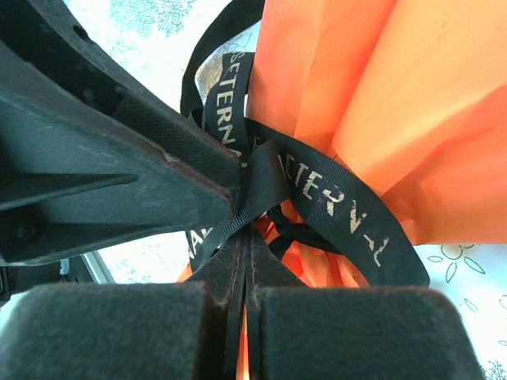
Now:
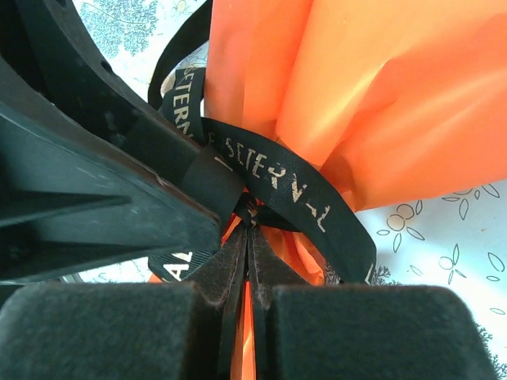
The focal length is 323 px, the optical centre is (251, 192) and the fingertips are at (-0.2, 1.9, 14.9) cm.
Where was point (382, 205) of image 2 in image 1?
[450, 242]
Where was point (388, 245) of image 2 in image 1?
[439, 273]
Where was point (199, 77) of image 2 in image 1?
[245, 69]
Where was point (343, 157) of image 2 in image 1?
[413, 186]
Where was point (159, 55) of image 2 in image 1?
[198, 39]
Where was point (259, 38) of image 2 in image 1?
[322, 37]
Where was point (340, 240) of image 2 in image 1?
[394, 273]
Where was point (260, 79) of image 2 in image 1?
[321, 86]
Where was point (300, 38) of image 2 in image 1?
[375, 42]
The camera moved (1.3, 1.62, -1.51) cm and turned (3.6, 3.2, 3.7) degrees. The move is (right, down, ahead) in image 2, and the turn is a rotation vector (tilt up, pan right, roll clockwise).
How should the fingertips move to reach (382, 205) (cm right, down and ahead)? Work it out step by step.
Same point in image 1: (450, 242)
Lens distortion: small
Without the rotation = (450, 242) rotated by (-3.6, -3.2, -3.7) degrees = (431, 249)
Parallax in x = 431 - 382 = 49 px
Pixels from centre = 431 - 251 = 180 px
Depth = (focal length * move right - pixels from centre * move ahead) / parallax = (323 * 1.3 - 180 * (-1.51)) / 49 = (419.9 - (-271.8)) / 49 = 691.7 / 49 = 14.1 cm
Right of the camera = (x - centre x) * depth / focal length = (382 - 251) * 14.1 / 323 = 5.7 cm
Down from the camera = (y - centre y) * depth / focal length = (205 - 192) * 14.1 / 323 = 0.6 cm
Offset = (right, down, depth) - fingertips = (5.7, 0.6, 14.1) - (-0.2, 1.9, 14.9) = (5.9, -1.3, -0.8) cm
Between the fingers? no
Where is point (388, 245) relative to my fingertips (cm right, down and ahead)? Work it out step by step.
Same point in image 1: (439, 273)
Lens distortion: small
Without the rotation = (439, 273) rotated by (-3.6, -3.2, -3.7) degrees = (424, 280)
Parallax in x = 424 - 388 = 36 px
Pixels from centre = 424 - 251 = 173 px
Depth = (focal length * move right - pixels from centre * move ahead) / parallax = (323 * 1.3 - 173 * (-1.51)) / 36 = (419.9 - (-261.23)) / 36 = 681.13 / 36 = 18.9 cm
Right of the camera = (x - centre x) * depth / focal length = (388 - 251) * 18.9 / 323 = 8.0 cm
Down from the camera = (y - centre y) * depth / focal length = (245 - 192) * 18.9 / 323 = 3.1 cm
Offset = (right, down, depth) - fingertips = (8.0, 3.1, 18.9) - (-0.2, 1.9, 14.9) = (8.2, 1.2, 4.0) cm
Between the fingers? no
